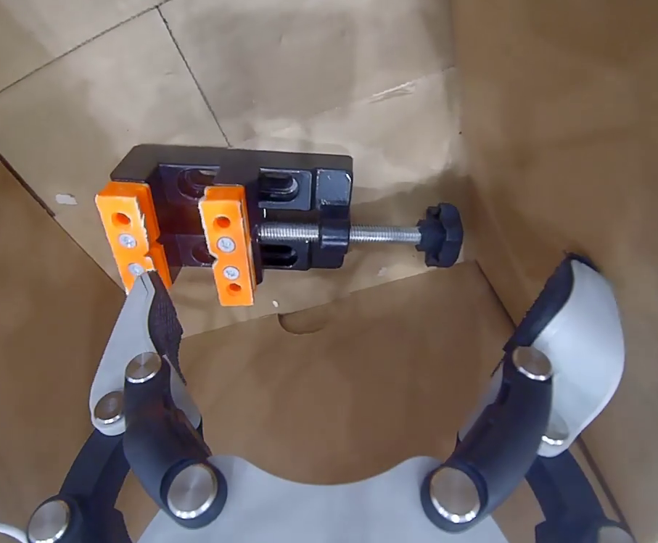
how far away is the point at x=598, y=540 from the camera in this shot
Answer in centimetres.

6.6 cm

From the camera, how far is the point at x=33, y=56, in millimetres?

140 mm

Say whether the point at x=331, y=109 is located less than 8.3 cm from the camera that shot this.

nope

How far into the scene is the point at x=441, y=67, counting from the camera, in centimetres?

14.7 cm

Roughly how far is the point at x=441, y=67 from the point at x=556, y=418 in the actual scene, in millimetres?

138 mm

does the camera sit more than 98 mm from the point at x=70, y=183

yep

